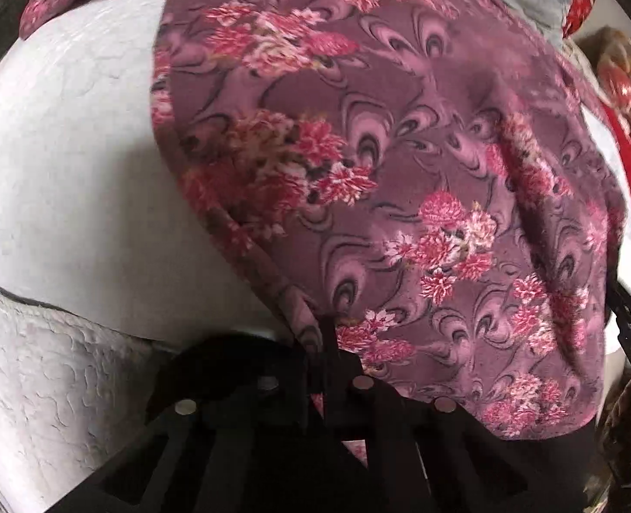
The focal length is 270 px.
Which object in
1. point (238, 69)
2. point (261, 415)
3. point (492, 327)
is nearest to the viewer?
point (261, 415)

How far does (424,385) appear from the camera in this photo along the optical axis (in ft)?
0.496

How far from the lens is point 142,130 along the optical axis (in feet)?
0.399

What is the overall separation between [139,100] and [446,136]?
0.193m

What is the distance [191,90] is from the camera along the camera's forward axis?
119mm

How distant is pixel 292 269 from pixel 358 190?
0.052 metres

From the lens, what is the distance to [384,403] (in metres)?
0.064

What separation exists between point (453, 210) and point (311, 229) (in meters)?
0.083

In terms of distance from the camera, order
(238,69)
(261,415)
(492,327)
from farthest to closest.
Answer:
(492,327) → (238,69) → (261,415)

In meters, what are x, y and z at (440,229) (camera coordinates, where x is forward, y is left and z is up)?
(0.137, -0.070, 0.016)

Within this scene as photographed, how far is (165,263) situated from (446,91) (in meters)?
0.203

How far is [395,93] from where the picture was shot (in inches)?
5.15

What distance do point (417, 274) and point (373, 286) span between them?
2.7 centimetres

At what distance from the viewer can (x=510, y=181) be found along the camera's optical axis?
144 mm

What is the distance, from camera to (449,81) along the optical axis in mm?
134

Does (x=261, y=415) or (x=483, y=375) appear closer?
(x=261, y=415)

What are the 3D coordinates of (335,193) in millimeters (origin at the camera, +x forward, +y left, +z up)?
(129, -10, 31)

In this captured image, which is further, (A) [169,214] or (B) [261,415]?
(A) [169,214]

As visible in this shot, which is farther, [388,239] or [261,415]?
[388,239]

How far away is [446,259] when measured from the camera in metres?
0.140

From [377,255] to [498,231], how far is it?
91 millimetres

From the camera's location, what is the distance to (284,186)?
0.415 ft

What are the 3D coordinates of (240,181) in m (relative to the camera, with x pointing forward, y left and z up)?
(0.127, 0.038, 0.038)
